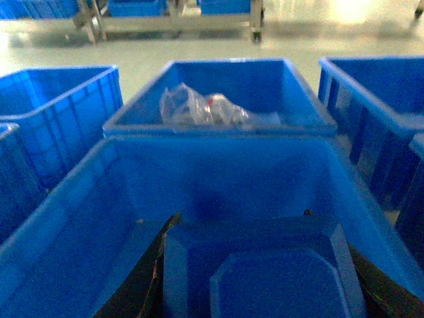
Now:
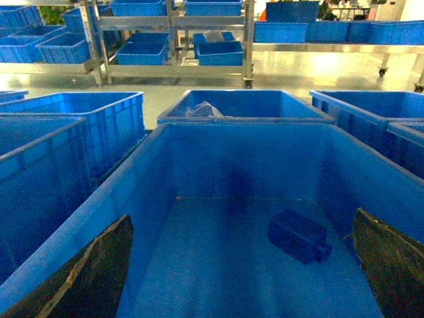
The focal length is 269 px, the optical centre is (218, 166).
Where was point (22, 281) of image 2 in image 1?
out of view
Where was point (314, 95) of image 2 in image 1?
[323, 66]
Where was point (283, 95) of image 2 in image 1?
[285, 69]
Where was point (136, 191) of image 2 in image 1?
[28, 282]
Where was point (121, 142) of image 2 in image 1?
[89, 134]
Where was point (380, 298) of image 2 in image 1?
on the gripper
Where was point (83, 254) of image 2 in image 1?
on the gripper
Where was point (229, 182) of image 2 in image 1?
[198, 206]
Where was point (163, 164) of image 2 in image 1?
[102, 200]
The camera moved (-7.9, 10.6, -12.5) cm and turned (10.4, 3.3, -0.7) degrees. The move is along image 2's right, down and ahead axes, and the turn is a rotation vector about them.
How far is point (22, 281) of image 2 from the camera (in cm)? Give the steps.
Match in image 1: out of view, so can't triangulate
Depth: about 15.2 cm
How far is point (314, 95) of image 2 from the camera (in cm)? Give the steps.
Match in image 1: (323, 66)
Lens distortion: small
Without the rotation = (323, 66) rotated by (-10.4, -3.3, 0.7) degrees = (302, 121)
Shift in y = 121 - 95 = 26 px
Pixels from centre = 121 - 166 = -45 px
Depth = (focal length * move down - pixels from centre * move ahead) / shift = (269 * 10.6 - (-45) * (-12.5)) / 26 = (2851.4 - 562.5) / 26 = 2288.9 / 26 = 88.0 cm
